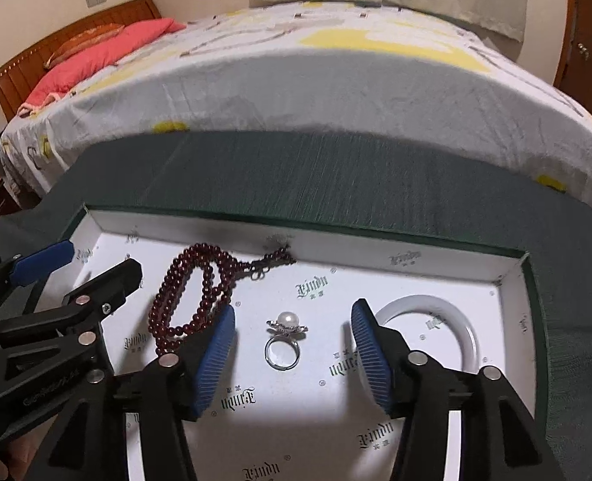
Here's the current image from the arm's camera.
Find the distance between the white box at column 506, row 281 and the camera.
12.4 cm
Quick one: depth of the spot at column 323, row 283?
14.9 cm
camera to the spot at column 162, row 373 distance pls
6.8 cm
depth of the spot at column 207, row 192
23.8 cm
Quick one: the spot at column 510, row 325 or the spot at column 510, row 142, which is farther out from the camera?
the spot at column 510, row 142
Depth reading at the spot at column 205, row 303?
13.8 cm
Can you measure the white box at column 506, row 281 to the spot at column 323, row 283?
11.8 cm
